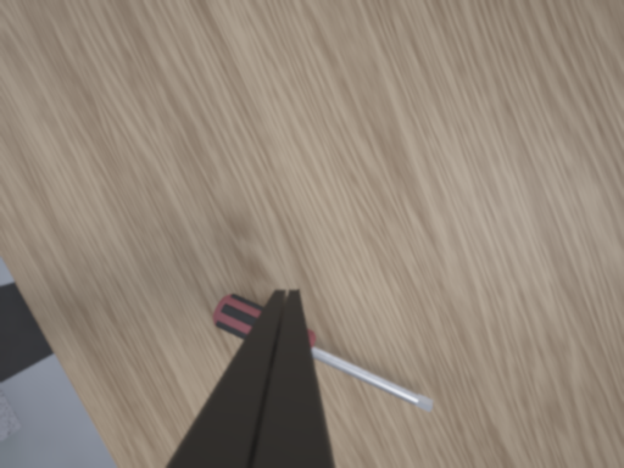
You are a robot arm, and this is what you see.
camera distance: point (199, 395) less than point (243, 94)? (Y/N) N
Let me check the distance from the screwdriver at (244, 315) to point (433, 391). About 0.136m
Looking at this photo, what's the depth of the screwdriver at (244, 315)? About 0.192m
Estimate depth: point (243, 278). About 0.212m
Find the distance between point (361, 144) and the camera. About 0.181m
Can you estimate how far point (162, 96) is from point (199, 395)? About 0.223m
How far away does point (373, 327) sit from the point where this was shot? About 0.200m
